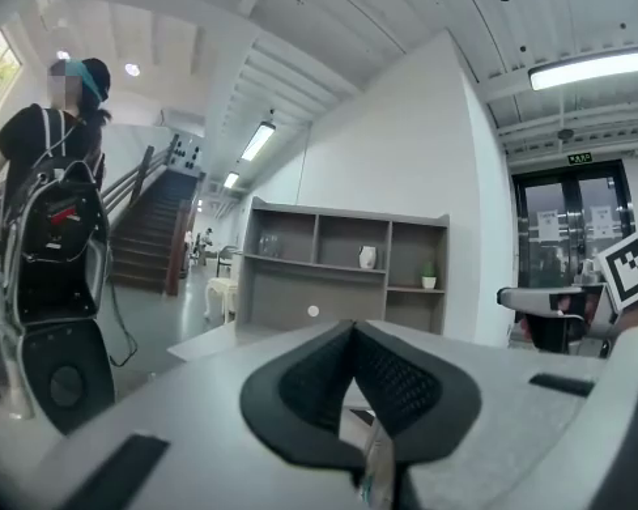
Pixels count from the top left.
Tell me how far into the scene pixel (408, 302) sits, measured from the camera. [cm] 86.0
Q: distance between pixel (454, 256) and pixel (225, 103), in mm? 2827
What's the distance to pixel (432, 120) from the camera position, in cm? 91.3
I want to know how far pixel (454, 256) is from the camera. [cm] 80.5
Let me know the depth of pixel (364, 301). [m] 0.898
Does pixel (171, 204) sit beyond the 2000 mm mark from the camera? Yes.
